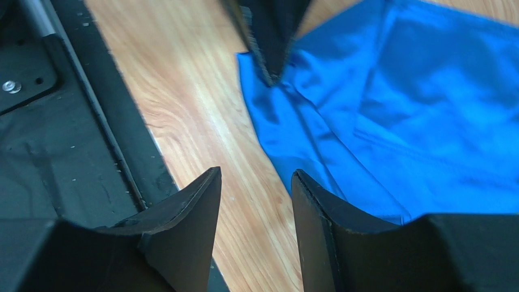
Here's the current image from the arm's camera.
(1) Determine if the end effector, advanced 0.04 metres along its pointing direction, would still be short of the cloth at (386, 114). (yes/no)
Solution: yes
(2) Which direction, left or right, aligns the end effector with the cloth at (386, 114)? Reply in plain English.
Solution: With respect to the fingers, the cloth at (386, 114) is located on the right.
